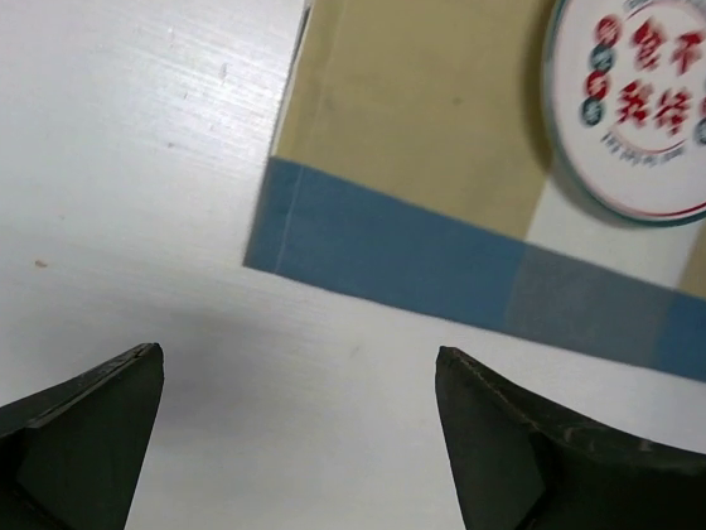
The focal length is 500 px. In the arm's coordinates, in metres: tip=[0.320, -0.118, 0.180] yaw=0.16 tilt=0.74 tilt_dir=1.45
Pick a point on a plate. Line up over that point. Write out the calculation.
Plate: at (636, 63)
Where the gripper would land: (243, 282)
Offset right in the image ≈ 0.263 m
Offset up in the image ≈ 0.140 m
Image right, in the arm's axes = (cos(yaw), sin(yaw)) = (cos(0.16), sin(0.16)) = (0.987, 0.159)
Image up, in the arm's axes = (-sin(yaw), cos(yaw)) = (-0.159, 0.987)
Move = offset right × image right + offset up × image up = 0.263 × (0.987, 0.159) + 0.140 × (-0.159, 0.987) = (0.237, 0.180) m
Target = tip + move = (0.320, -0.118) + (0.237, 0.180) = (0.557, 0.062) m
Distance to move = √(0.237² + 0.180²) = 0.298 m
Already lined up (within 0.02 m)? 0.298 ≥ 0.02, so no
